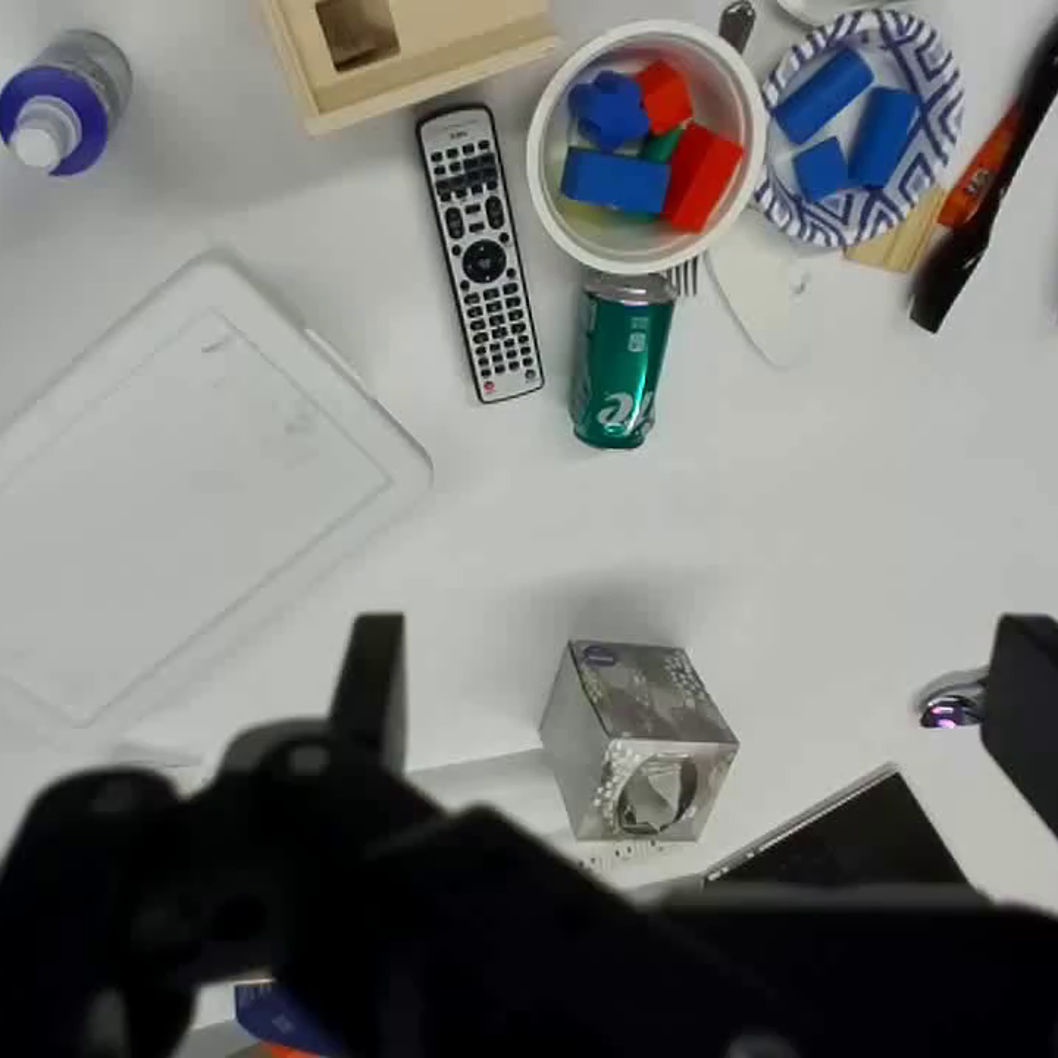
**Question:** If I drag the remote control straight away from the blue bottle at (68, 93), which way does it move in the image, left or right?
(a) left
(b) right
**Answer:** (b) right

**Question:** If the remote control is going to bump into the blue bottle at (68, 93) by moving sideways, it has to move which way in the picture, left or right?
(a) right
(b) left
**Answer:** (b) left

